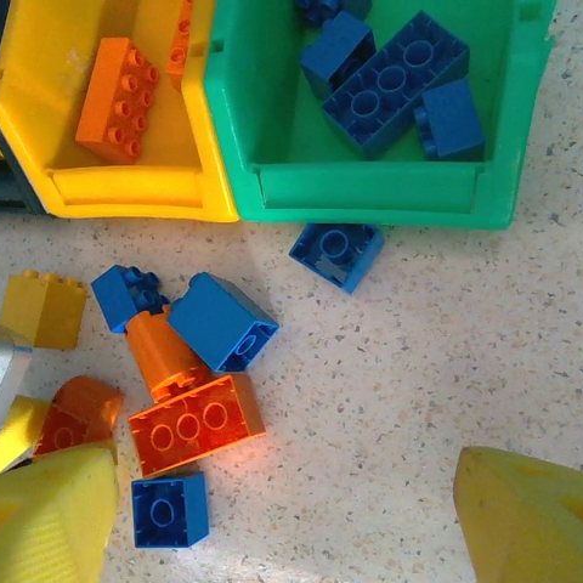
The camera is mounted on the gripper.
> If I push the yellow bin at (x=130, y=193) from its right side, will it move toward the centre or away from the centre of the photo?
away from the centre
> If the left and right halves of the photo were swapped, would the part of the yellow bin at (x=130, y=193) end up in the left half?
no
